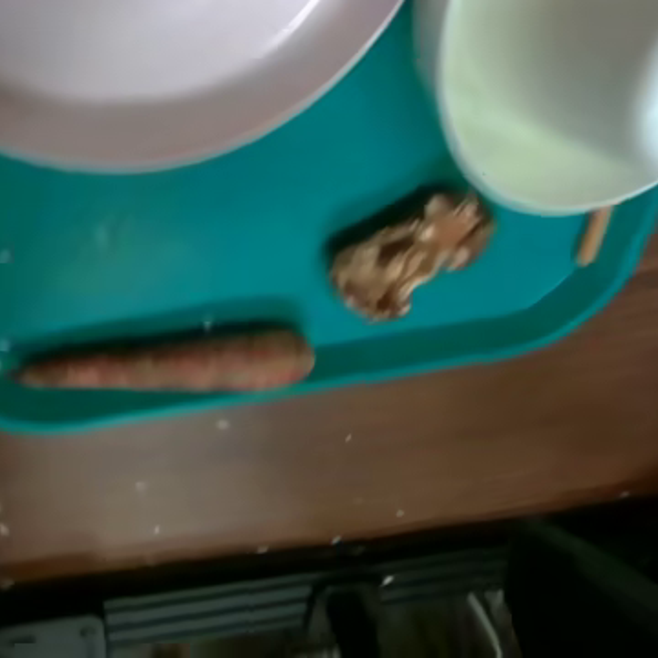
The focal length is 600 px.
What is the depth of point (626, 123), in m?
0.139
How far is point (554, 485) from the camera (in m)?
0.387
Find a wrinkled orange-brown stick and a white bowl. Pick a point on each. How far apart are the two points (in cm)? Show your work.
Wrinkled orange-brown stick: at (258, 359), depth ≈ 23.9 cm
White bowl: at (99, 84), depth ≈ 18.5 cm
Difference across the image ≈ 10.2 cm
Depth difference = 23.9 − 18.5 = 5.4 cm
Distance = √(difference across the image² + depth difference²) = √(10.2² + 5.4²) = 11.5 cm
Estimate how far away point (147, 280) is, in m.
0.233
